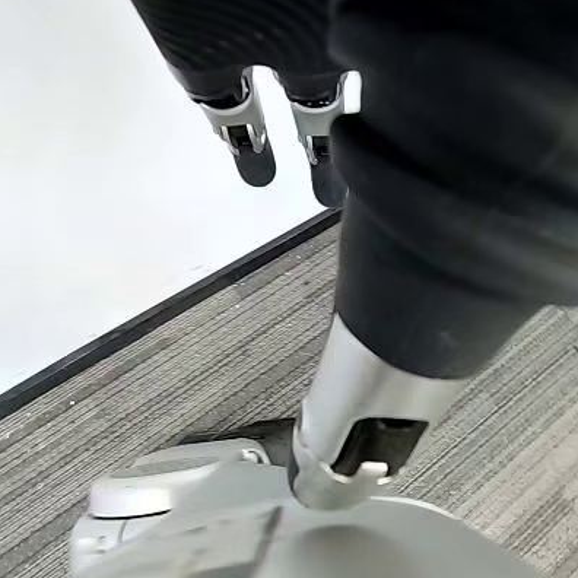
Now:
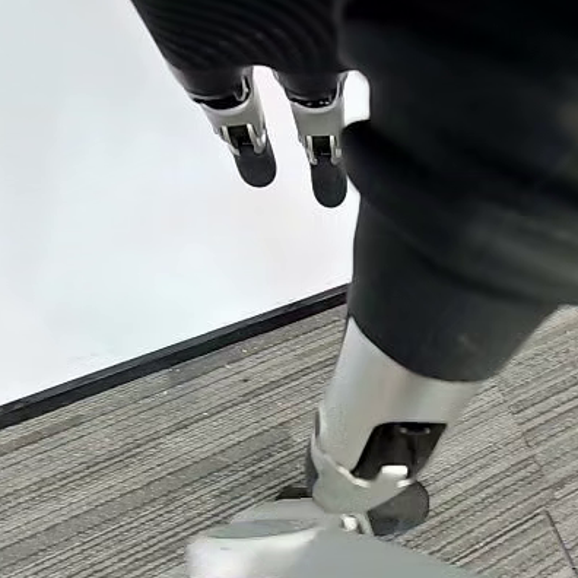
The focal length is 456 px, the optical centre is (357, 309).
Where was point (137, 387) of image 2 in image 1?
[212, 304]
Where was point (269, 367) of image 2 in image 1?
[325, 267]
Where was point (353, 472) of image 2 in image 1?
on the gripper
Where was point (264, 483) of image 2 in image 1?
hidden
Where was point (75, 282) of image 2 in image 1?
[164, 202]
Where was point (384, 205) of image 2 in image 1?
on the gripper
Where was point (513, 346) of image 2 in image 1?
on the gripper
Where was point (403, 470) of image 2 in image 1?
on the gripper
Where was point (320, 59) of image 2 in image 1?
on the gripper
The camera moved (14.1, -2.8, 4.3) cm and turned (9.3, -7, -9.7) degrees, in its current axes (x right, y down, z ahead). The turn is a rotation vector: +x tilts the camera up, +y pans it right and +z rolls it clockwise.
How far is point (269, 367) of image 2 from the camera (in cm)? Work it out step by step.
In image 1: (325, 267)
Lens distortion: small
Corrected for the turn = (325, 267) rotated by (-9.3, 7, 9.7) degrees = (382, 341)
Parallax in x = 382 − 269 = 113 px
Pixels from centre = 382 − 357 = 25 px
Depth = (focal length × move right − pixels from centre × move ahead) / parallax = (456 × 14.1 − 25 × 4.3) / 113 = (6429.6 − 107.5) / 113 = 6322.1 / 113 = 55.9 cm
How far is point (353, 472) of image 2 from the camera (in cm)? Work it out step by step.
In image 1: it moves with the camera, so can't triangulate
Depth by eye ≈ 10.6 cm
